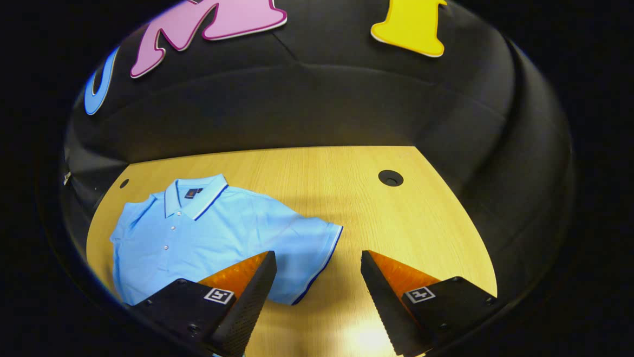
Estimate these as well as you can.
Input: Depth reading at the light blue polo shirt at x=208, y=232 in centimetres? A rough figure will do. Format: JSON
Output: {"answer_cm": 24}
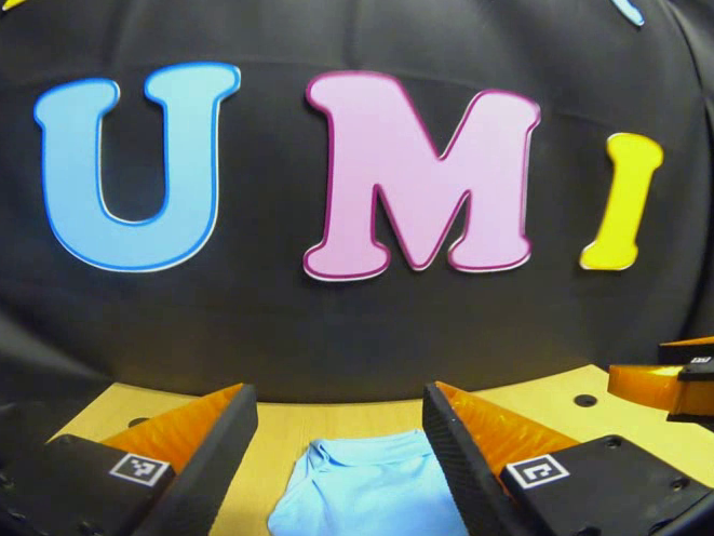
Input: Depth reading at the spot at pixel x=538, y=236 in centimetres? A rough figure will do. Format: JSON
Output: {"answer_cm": 49}
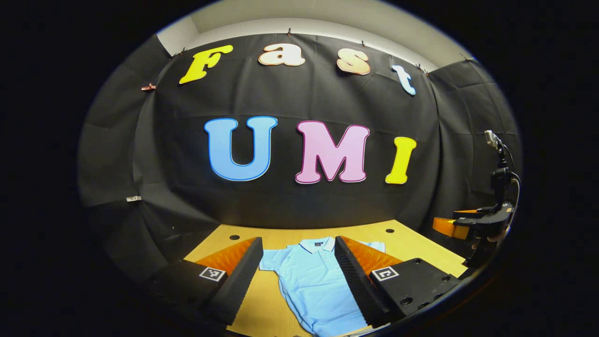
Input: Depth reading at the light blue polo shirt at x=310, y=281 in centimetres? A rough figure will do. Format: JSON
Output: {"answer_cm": 36}
